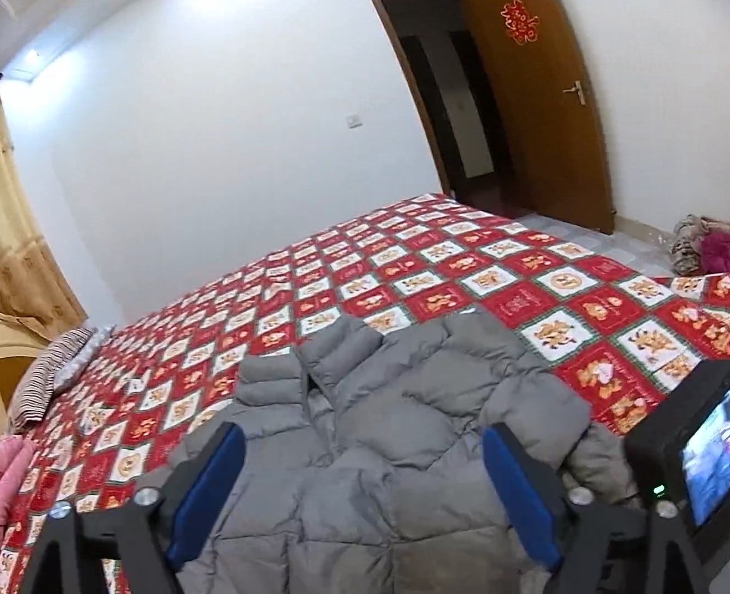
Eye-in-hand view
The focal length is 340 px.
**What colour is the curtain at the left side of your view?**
The curtain is a golden yellow colour.

**Checking: how far is the point at (229, 271) from my camera right now?**
I'd estimate 2.11 m.

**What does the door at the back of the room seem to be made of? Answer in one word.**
Wood

**Which one's further back, the point at (216, 369) or the point at (526, 353)?**
The point at (216, 369) is further away.

**Which sits further from the lens, the point at (420, 193) or the grey quilted puffer jacket at (370, 456)?**
Looks like the point at (420, 193).

**So how far away from us is the brown door at (542, 101) in this picture?**
It's roughly 1.81 m from the lens.

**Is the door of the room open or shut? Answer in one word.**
Open

